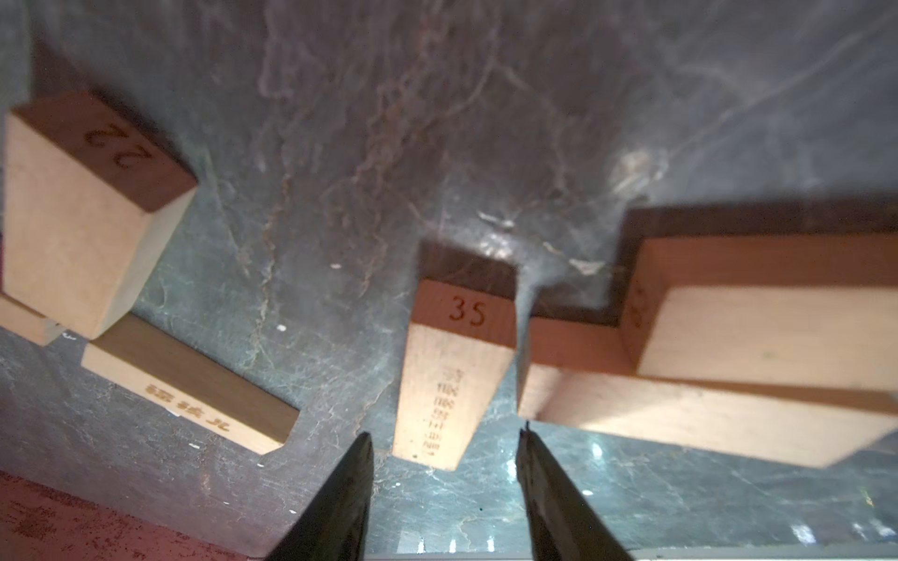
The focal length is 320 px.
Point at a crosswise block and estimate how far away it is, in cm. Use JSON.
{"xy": [463, 332], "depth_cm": 7.3}
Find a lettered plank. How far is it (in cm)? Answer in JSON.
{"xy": [135, 355], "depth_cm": 11.1}
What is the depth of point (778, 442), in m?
0.076
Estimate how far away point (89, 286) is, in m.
0.084
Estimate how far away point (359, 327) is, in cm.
10.1
